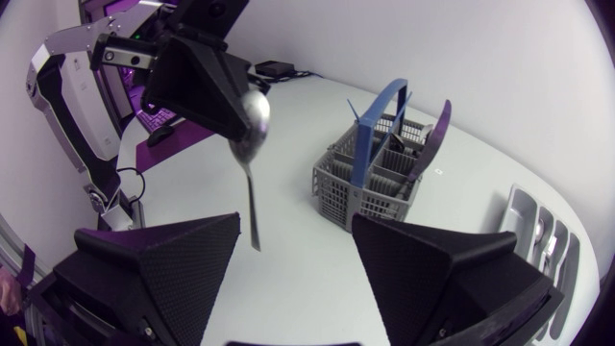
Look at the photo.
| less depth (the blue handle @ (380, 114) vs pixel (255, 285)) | The blue handle @ (380, 114) |
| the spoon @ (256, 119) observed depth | 0.111 m |
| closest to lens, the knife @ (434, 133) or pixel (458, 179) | The knife @ (434, 133) |
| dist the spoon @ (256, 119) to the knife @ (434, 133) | 0.236 m |
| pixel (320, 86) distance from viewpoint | 0.923 m |
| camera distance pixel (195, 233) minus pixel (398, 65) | -0.610 m |
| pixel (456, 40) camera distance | 0.450 m |
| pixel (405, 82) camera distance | 0.331 m |
